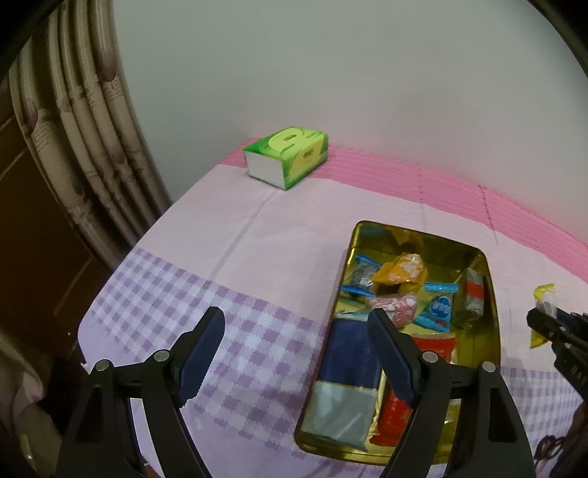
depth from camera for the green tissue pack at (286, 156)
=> Depth: 0.335 m.
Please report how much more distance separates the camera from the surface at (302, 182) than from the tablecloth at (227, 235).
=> by 0.075 m
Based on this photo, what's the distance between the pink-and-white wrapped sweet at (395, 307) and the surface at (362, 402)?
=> The distance is about 0.092 m.
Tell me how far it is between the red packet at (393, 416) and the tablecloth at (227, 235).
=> Looks like 0.296 m.
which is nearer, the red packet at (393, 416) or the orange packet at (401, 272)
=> It's the red packet.
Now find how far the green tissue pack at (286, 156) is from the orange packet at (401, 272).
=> Estimated: 0.242 m.
